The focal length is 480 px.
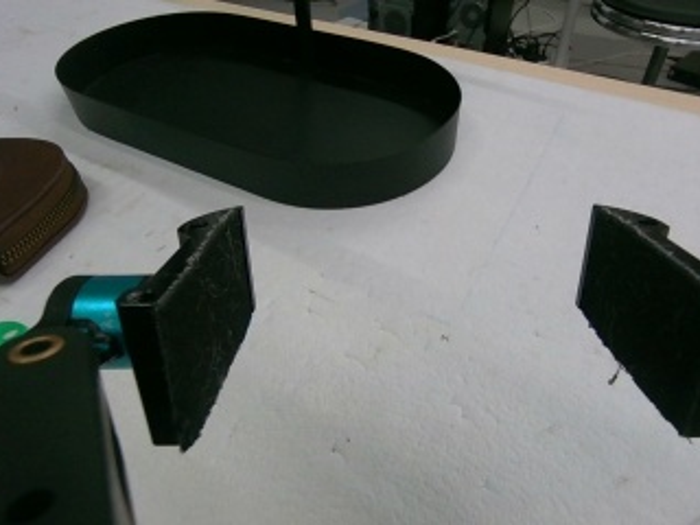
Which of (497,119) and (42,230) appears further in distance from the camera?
(497,119)

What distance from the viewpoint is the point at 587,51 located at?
1899 millimetres

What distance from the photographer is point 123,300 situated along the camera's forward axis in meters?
0.07

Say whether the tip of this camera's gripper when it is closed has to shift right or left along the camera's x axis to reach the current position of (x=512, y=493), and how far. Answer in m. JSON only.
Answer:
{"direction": "right", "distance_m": 0.038}

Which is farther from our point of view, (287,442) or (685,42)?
(685,42)

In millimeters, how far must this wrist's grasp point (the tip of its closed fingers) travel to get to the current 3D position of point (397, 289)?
107

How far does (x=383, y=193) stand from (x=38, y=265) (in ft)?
0.58

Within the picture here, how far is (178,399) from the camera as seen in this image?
0.08 meters

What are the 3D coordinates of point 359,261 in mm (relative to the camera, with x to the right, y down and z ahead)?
(5, -1, 232)

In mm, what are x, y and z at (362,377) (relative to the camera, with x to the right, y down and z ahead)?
(5, 45, 187)

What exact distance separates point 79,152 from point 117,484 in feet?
1.04

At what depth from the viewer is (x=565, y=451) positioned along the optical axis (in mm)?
161

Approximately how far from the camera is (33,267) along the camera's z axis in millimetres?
241

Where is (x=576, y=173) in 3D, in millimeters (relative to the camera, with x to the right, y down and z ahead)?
(134, -52, 272)

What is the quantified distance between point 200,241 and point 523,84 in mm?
338

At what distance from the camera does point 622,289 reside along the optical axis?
3.70 inches

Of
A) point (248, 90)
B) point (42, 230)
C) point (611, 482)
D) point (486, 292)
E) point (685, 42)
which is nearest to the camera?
point (611, 482)

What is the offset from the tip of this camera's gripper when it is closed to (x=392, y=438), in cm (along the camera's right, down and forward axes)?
(0.0, 5.6, 5.7)

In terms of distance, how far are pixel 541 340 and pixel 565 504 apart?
2.54 inches

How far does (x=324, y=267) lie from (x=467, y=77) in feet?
0.74

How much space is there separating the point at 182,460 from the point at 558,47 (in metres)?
1.82

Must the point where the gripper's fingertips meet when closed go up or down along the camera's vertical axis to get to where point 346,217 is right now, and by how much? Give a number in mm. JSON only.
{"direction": "up", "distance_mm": 30}

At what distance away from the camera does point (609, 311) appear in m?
0.10

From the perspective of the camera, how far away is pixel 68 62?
13.85 inches

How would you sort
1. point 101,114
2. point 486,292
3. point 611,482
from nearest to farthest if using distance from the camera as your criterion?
1. point 611,482
2. point 486,292
3. point 101,114

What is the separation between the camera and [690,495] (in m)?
0.15

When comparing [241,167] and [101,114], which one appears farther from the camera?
[101,114]
